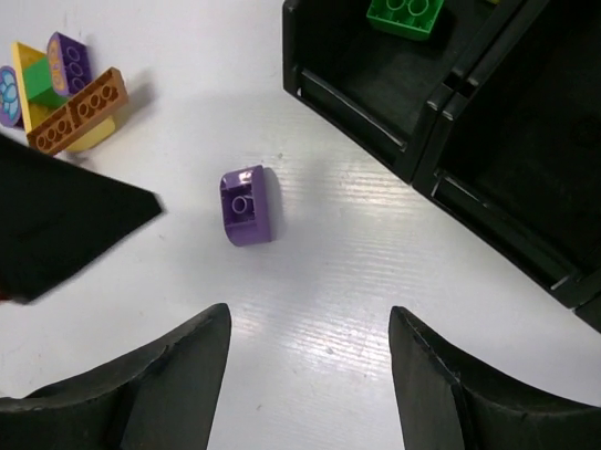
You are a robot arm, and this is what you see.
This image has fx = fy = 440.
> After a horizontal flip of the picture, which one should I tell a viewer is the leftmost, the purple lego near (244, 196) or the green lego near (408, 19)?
the green lego
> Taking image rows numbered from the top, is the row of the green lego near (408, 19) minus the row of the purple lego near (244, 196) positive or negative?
negative
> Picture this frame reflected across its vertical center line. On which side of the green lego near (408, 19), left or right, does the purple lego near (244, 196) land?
right
